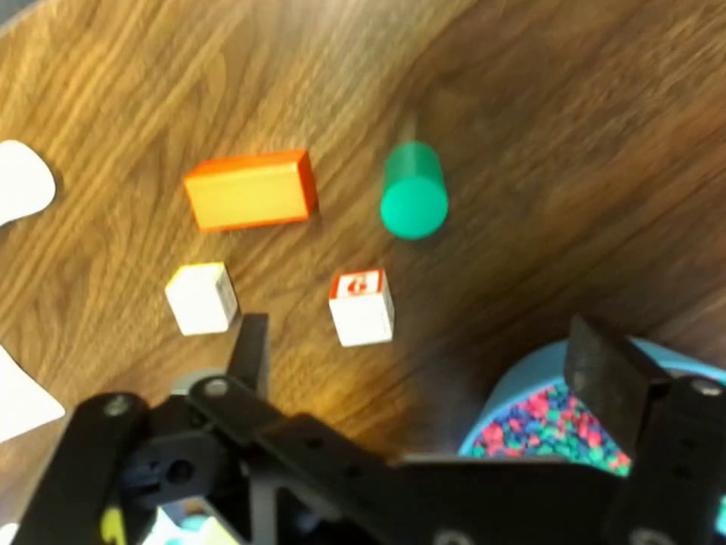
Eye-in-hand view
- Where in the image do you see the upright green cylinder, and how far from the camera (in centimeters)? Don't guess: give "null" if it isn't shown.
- column 414, row 197, 23.5 cm
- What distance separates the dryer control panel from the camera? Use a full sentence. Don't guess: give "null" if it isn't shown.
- null
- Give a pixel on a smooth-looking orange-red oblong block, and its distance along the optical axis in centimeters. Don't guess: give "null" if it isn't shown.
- column 248, row 194, 27.8 cm
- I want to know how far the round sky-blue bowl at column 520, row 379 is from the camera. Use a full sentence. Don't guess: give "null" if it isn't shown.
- The range from the camera to the round sky-blue bowl at column 520, row 379 is 29.9 cm.
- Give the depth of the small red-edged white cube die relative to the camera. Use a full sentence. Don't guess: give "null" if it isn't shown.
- The range from the camera to the small red-edged white cube die is 30.3 cm.
